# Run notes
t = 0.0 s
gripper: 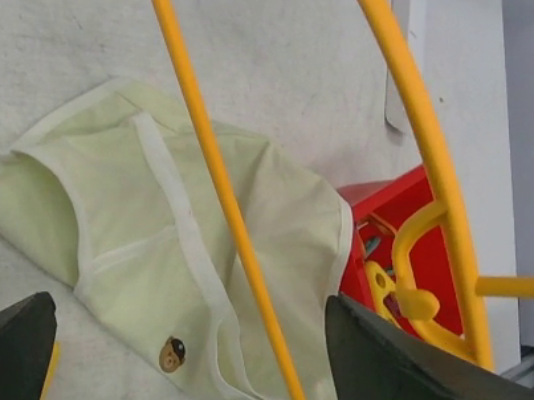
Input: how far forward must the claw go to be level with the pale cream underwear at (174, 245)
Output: 13 cm
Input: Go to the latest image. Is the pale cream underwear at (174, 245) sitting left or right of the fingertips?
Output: left
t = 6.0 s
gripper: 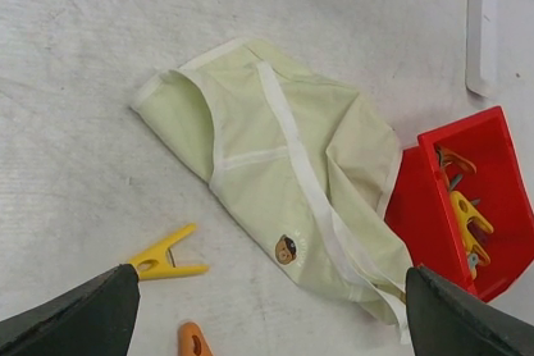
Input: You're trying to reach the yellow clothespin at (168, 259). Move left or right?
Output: left
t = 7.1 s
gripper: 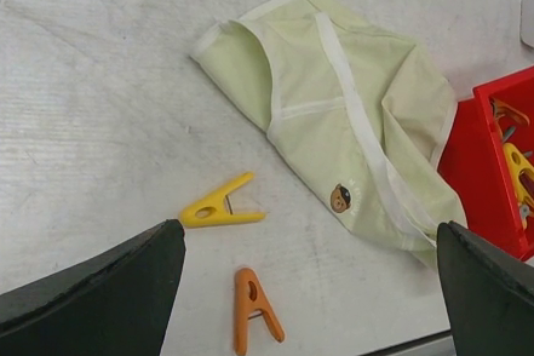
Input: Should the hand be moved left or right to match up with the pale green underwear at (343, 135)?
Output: right
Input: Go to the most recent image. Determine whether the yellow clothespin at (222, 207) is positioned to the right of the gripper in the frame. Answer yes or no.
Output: no
